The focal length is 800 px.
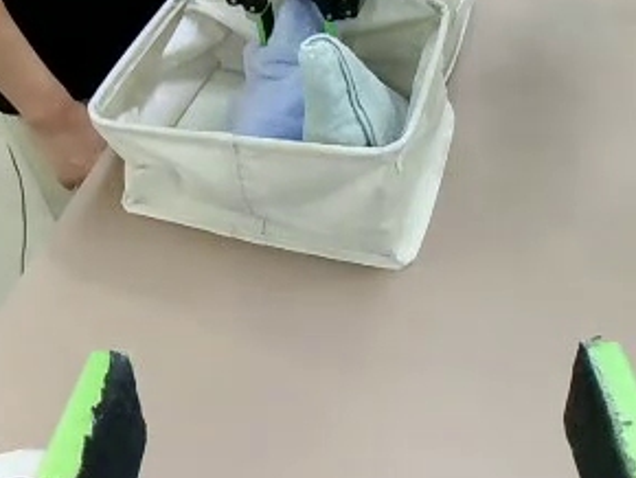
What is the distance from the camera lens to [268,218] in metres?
0.676

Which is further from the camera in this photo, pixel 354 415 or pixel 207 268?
pixel 207 268

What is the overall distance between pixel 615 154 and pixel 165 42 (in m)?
0.461

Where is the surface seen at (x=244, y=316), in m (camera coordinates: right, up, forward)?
(-0.061, -0.065, 0.654)

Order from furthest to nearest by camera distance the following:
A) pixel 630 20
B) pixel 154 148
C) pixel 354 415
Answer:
1. pixel 630 20
2. pixel 154 148
3. pixel 354 415

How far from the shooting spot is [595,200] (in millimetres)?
709

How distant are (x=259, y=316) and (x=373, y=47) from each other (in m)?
0.288

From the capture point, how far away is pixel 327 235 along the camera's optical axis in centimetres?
66.8

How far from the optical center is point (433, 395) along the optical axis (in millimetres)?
600

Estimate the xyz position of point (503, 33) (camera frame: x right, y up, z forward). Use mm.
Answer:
(213, 233, 870)

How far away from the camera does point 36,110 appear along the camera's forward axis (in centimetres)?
83.4

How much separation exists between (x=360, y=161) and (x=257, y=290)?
15.7 cm

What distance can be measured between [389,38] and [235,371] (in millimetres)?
345

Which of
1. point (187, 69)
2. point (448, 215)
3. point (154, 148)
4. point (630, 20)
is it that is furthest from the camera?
point (630, 20)

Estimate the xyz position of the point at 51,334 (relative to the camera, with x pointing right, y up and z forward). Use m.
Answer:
(-0.226, -0.084, 0.649)

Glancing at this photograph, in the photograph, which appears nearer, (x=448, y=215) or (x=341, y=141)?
(x=341, y=141)

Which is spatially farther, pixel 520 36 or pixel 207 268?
pixel 520 36

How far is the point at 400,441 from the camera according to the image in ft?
1.897

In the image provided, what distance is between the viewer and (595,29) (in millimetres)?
869

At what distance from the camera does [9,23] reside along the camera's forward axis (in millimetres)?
774

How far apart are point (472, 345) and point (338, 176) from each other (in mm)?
173

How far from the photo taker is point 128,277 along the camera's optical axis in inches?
26.97

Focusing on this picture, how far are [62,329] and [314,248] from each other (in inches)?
8.98
